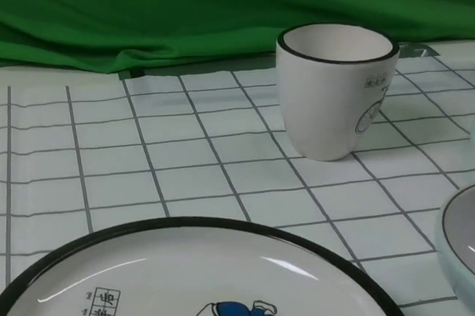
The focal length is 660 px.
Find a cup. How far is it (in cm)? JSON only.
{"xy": [346, 74], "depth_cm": 41.3}
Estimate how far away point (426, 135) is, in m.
0.504
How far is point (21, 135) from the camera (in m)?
0.498
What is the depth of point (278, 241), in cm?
35.3
